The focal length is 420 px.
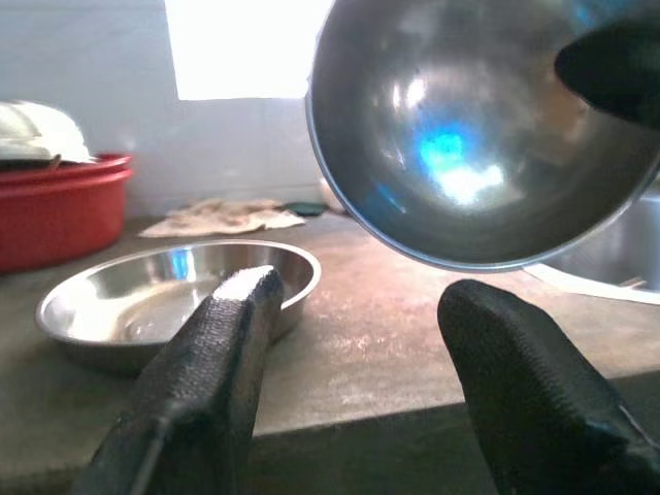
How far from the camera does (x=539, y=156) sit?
0.186 meters

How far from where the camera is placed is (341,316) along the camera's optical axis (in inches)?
11.87

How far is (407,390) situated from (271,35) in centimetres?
68.9

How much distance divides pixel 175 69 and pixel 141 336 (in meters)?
0.557

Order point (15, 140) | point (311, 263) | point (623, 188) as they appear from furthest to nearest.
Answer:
point (15, 140) → point (311, 263) → point (623, 188)

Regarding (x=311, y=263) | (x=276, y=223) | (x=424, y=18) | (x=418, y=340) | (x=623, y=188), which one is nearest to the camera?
(x=623, y=188)

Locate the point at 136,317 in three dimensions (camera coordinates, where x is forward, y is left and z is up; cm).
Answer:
(30.5, 14.5, -5.4)

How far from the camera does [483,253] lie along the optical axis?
17.2cm

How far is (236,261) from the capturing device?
36.5 cm

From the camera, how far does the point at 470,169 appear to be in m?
0.196

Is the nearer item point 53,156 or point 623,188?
point 623,188

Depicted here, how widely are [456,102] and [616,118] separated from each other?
0.065m

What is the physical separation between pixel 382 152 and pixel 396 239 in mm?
49

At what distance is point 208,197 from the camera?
723 mm

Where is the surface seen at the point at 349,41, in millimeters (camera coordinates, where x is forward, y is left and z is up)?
(186, -6, 91)

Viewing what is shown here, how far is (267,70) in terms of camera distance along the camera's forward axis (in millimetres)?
733

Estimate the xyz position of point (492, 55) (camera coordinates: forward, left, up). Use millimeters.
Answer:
(188, -71, 85)

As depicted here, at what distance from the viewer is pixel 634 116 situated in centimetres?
14.7

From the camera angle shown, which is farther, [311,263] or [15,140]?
[15,140]

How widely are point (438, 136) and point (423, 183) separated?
0.024 meters

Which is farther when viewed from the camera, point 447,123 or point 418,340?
point 418,340

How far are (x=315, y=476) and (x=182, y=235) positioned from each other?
442mm

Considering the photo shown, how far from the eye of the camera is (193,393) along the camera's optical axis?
0.057 metres
